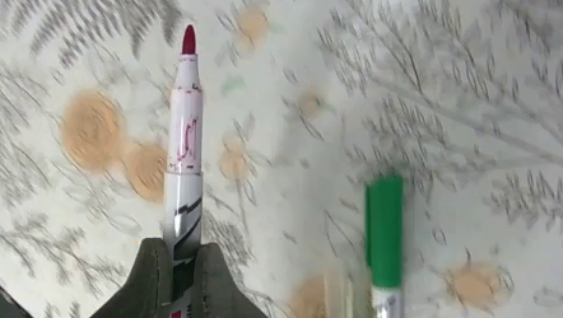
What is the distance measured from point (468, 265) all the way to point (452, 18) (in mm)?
88

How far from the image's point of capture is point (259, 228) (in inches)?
9.32

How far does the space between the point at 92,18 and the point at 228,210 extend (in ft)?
0.382

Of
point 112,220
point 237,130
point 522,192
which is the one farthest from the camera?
point 112,220

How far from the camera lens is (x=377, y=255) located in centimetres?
21.0

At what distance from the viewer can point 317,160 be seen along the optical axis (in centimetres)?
22.7

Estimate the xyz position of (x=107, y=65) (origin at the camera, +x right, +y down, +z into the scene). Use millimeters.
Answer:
(-84, -46, 260)

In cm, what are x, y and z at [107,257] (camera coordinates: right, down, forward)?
(-8.8, 5.0, 26.6)

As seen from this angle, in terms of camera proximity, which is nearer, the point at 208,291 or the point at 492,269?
the point at 208,291

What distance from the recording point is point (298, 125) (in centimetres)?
22.9

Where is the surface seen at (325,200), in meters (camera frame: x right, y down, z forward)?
(0.016, 0.017, 0.226)

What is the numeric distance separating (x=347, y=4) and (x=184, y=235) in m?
0.129

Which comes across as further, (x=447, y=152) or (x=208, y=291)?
(x=447, y=152)

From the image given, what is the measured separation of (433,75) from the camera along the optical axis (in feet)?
0.690

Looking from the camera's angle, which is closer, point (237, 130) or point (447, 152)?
point (447, 152)

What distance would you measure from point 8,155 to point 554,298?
0.261 metres

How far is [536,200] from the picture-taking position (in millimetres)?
201

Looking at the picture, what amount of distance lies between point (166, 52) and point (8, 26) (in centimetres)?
10.3

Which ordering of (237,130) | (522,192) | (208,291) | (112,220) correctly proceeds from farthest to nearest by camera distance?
1. (112,220)
2. (237,130)
3. (522,192)
4. (208,291)

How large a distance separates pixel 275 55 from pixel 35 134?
0.140 m

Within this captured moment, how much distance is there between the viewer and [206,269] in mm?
115

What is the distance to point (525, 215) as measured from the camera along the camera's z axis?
203mm

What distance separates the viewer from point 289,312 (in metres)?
0.233
